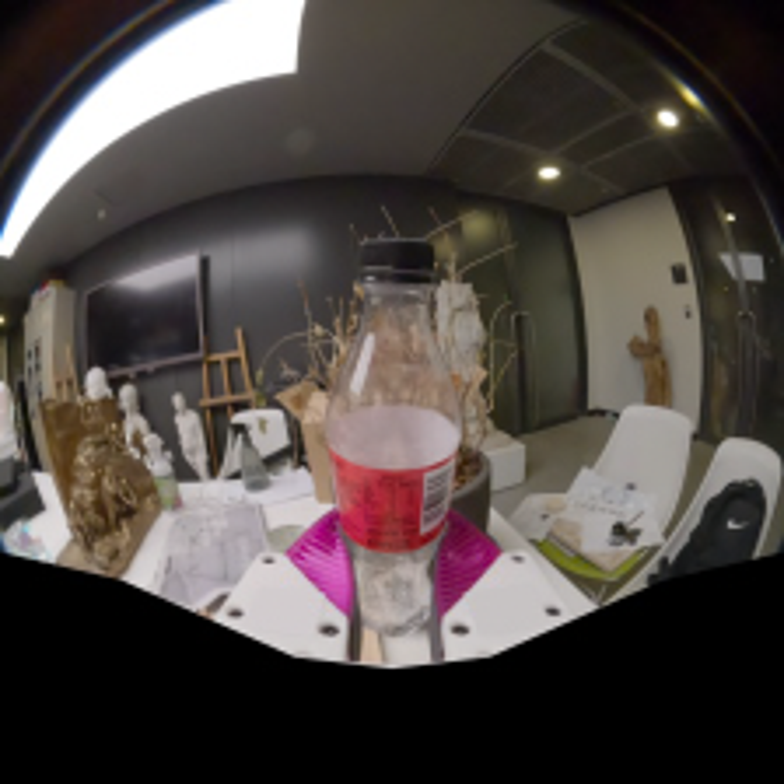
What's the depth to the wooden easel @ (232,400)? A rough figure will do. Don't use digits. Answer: Eighty-three inches.
